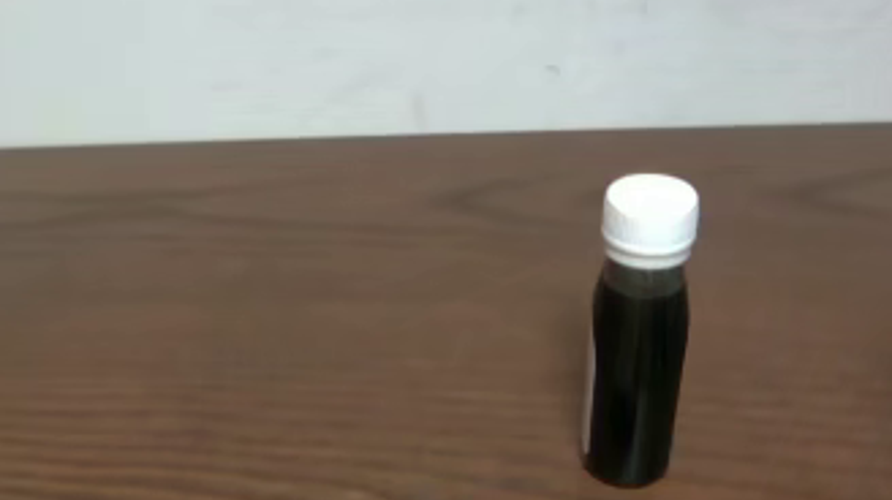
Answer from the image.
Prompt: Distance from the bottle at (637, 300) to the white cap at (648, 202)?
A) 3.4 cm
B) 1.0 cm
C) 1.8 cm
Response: A

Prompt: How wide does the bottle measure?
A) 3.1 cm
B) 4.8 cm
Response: A

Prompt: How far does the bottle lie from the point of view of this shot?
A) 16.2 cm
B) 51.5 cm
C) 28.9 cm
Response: C

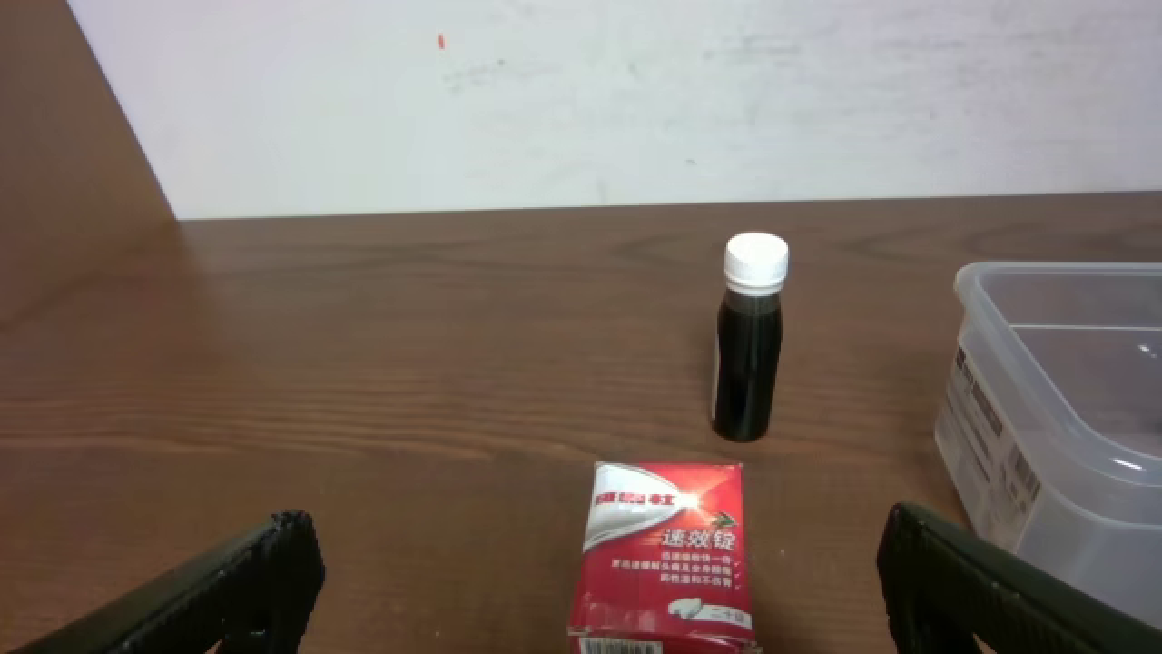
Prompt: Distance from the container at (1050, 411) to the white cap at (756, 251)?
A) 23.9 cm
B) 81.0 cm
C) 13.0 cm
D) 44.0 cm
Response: C

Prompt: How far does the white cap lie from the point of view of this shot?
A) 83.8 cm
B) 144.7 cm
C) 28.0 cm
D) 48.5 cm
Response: C

